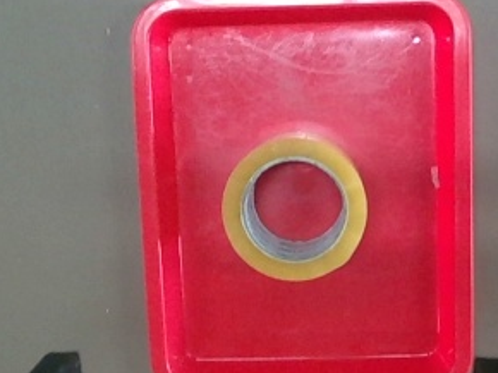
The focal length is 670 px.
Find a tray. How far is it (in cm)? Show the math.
Position in the image: (289, 61)
Edge pixels: (142, 202), (473, 191)
Apparent size = sqrt((473 - 142)**2 + (202 - 191)**2) = 331 px
Actual size ~ 26.7 cm
Distance from the camera = focal length * actual size / apparent size = 670 * 26.7 / 331 = 54.0 cm
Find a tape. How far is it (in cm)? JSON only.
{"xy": [241, 215], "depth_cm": 51.1}
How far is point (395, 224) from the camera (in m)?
0.560
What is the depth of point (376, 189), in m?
0.558
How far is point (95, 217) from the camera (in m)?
0.567
